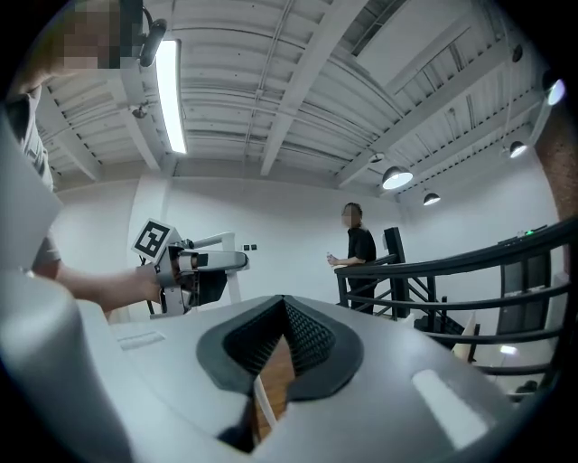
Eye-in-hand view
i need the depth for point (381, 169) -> That's 3012 mm.
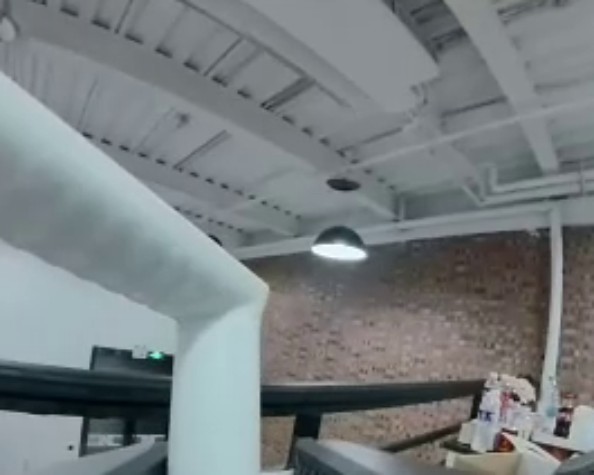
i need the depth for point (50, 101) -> That's 2855 mm.
